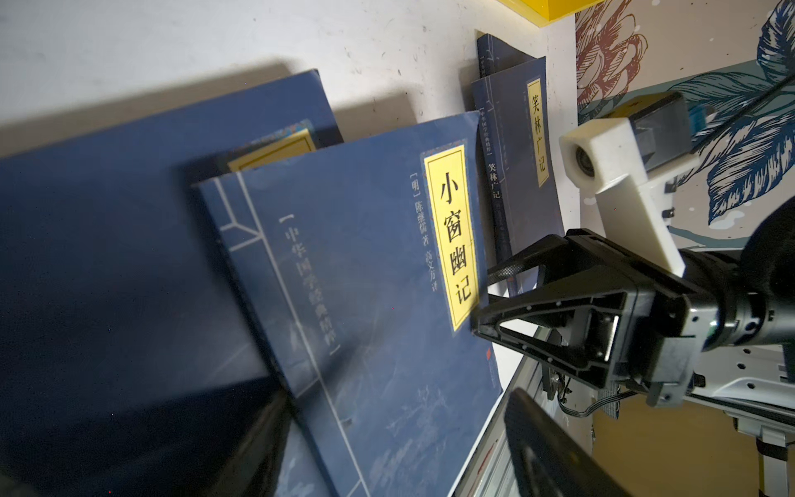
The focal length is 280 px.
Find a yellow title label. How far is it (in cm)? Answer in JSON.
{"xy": [296, 143], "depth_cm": 9.5}
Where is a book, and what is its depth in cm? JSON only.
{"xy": [357, 263], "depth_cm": 10.8}
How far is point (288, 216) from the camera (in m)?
0.088
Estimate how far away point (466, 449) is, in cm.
17.5
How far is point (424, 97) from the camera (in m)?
0.169
